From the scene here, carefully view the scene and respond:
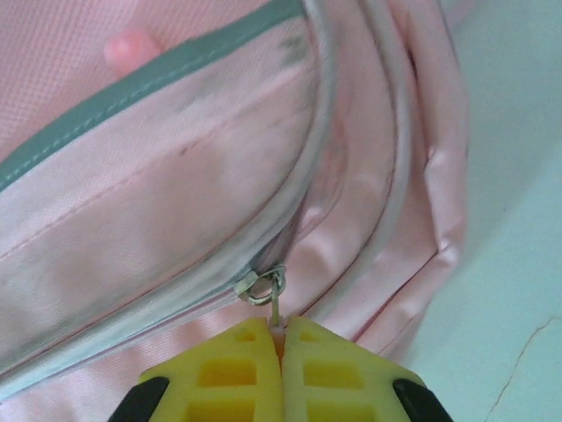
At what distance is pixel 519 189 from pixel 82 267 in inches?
9.69

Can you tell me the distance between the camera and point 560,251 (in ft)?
0.689

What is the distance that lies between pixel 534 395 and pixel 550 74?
7.42 inches

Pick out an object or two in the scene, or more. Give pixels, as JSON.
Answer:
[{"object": "zipper slider", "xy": [259, 287]}]

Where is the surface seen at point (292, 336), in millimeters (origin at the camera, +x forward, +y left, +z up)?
(81, -3, -28)

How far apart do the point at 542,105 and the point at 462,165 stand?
0.078 m

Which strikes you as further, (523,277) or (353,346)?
(523,277)

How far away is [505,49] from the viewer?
21.9cm

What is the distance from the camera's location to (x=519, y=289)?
21.1 centimetres

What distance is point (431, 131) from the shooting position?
0.182m

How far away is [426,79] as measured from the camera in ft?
0.578

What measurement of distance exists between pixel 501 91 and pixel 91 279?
0.255 m

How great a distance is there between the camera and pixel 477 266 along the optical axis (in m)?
0.213

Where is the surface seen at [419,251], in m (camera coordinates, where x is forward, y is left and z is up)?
(0.195, -0.075, -0.022)

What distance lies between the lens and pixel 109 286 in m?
0.177

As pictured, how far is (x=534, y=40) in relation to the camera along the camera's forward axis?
21.8 cm

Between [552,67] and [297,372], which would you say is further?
[552,67]

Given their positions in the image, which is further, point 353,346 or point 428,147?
point 428,147
